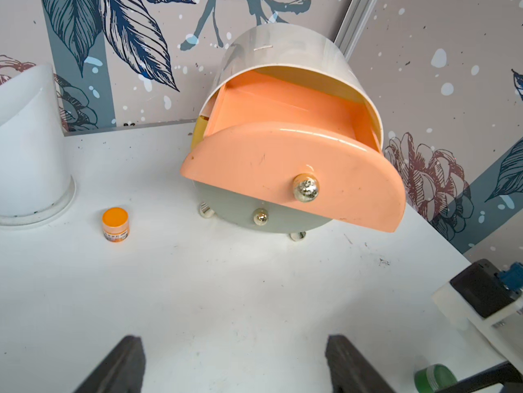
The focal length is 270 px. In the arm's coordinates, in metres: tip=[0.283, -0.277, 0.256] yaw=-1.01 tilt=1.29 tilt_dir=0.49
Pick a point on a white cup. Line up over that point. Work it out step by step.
White cup: at (12, 155)
Spot straight below the gripper: below the image
Error right in the image ≈ -0.210 m
Error up in the image ≈ 0.196 m
Image right, in the arm's axes = (cos(yaw), sin(yaw)) = (cos(-1.01), sin(-1.01)) = (0.532, -0.847)
Image up, in the arm's axes = (-sin(yaw), cos(yaw)) = (0.847, 0.532)
Move = error right * image right + error up * image up = -0.210 * (0.532, -0.847) + 0.196 * (0.847, 0.532) = (0.054, 0.282) m
Goal = tip + move = (0.283, -0.277) + (0.054, 0.282) = (0.337, 0.005) m
Distance to move = sqrt(0.054^2 + 0.282^2) = 0.287 m
Lined up before the move (within 0.02 m)? 0.287 >= 0.02, so no
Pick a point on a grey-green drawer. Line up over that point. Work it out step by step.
Grey-green drawer: at (232, 214)
Spot straight below the gripper: below the image
Error right in the image ≈ 0.042 m
Error up in the image ≈ 0.244 m
Image right, in the arm's axes = (cos(yaw), sin(yaw)) = (cos(-1.01), sin(-1.01)) = (0.532, -0.847)
Image up, in the arm's axes = (-sin(yaw), cos(yaw)) = (0.847, 0.532)
Move = error right * image right + error up * image up = 0.042 * (0.532, -0.847) + 0.244 * (0.847, 0.532) = (0.229, 0.094) m
Goal = tip + move = (0.283, -0.277) + (0.229, 0.094) = (0.512, -0.183) m
Distance to move = sqrt(0.229^2 + 0.094^2) = 0.248 m
Lined up before the move (within 0.02 m)? 0.248 >= 0.02, so no
